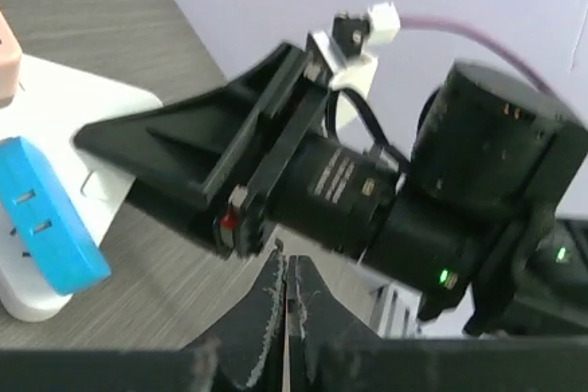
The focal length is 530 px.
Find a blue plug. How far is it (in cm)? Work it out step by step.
Position in the image: (31, 193)
Endpoints: (2, 143), (84, 287)
Apparent span = √((84 − 2)² + (287 − 143)²) = 166 px
Real span ≈ 6.7 cm
Depth = focal length × real span / apparent span = 530 × 6.7 / 166 = 21.4 cm
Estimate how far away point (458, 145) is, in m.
0.238
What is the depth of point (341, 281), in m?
0.577
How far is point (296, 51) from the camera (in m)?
0.279
